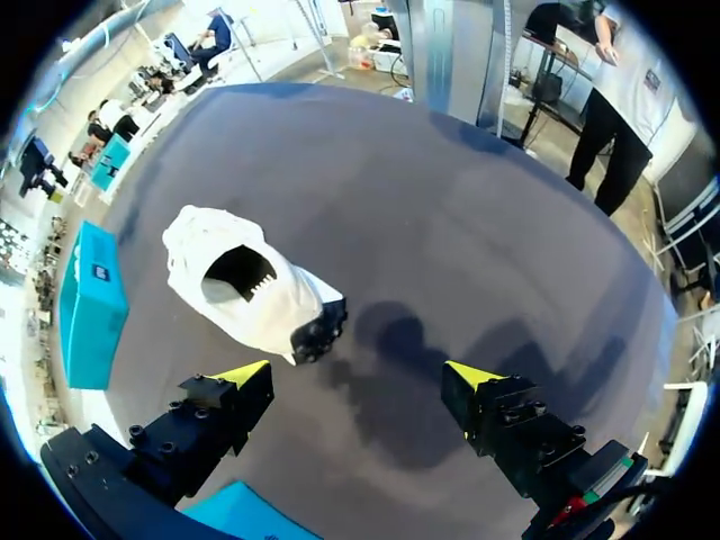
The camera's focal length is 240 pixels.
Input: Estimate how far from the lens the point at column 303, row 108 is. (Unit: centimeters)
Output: 37.8
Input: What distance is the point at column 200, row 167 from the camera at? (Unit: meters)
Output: 0.390
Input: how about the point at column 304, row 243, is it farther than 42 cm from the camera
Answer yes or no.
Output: No
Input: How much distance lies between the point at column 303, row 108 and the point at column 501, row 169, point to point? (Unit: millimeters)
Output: 376
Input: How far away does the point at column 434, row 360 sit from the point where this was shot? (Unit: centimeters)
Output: 22.2
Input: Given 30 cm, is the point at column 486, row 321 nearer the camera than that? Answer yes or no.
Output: Yes
